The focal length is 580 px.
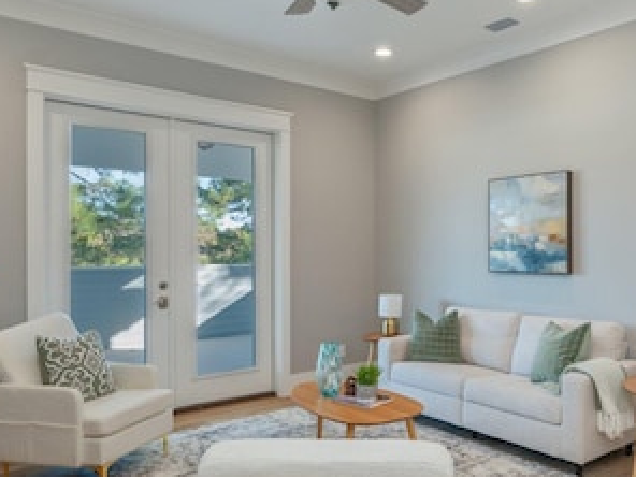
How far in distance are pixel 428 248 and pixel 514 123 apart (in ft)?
4.63

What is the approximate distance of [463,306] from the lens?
4.90 meters

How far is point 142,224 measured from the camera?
15.9 ft

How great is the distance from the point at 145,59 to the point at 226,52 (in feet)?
2.14

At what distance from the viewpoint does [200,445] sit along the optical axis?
4036mm

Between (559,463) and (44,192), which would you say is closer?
(559,463)

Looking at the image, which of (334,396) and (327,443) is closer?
(327,443)

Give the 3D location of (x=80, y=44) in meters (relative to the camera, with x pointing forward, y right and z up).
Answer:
(4.54, -1.60, 1.36)

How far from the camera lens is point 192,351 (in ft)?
16.6

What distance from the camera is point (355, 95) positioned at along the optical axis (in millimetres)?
5826

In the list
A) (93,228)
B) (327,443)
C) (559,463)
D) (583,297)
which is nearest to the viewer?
(327,443)

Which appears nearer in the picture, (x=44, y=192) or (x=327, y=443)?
(x=327, y=443)

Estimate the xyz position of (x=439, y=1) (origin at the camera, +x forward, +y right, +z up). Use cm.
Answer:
(389, 84, 159)

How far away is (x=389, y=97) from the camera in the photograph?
5783 mm

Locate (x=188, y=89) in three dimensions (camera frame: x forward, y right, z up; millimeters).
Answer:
(4947, -969, 1177)

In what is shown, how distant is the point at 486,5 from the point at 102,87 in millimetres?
2788

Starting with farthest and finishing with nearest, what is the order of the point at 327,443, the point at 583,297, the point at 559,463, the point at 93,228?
1. the point at 93,228
2. the point at 583,297
3. the point at 559,463
4. the point at 327,443

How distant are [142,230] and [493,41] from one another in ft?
10.2

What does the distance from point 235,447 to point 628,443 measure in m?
2.99

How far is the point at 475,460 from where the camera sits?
3417 mm

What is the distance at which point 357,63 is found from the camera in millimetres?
5311

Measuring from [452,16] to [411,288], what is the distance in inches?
97.6

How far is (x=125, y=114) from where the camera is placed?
4792 mm
